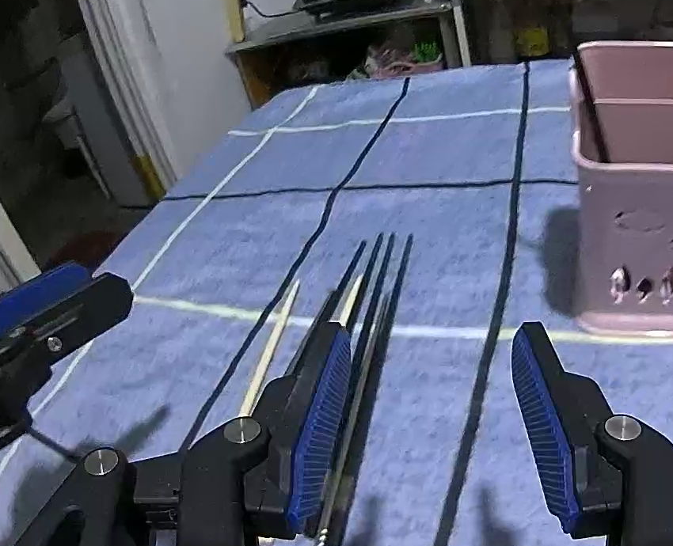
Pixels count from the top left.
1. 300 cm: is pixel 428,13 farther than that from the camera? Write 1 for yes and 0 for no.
0
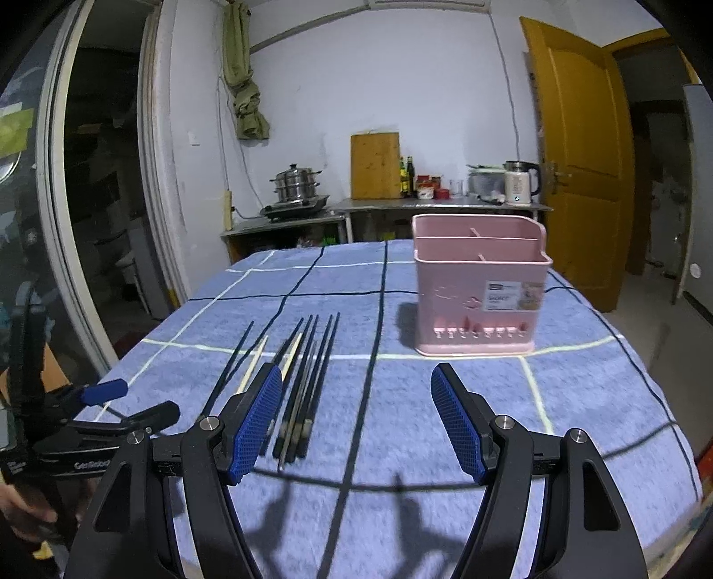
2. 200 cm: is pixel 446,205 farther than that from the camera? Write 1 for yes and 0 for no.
0
